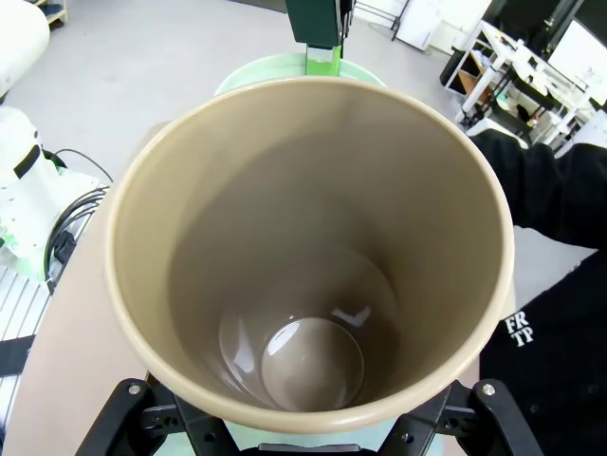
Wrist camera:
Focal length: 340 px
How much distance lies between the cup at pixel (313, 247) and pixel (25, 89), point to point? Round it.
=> 248 cm
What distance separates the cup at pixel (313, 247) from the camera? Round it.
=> 15 cm
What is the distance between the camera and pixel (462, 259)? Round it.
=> 9 cm
